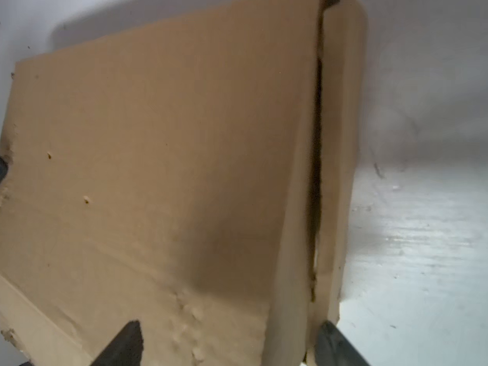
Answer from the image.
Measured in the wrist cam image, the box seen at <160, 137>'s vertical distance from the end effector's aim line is 51mm up.
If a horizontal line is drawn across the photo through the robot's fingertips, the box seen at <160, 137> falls above it.
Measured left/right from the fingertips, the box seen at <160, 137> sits 30mm left.
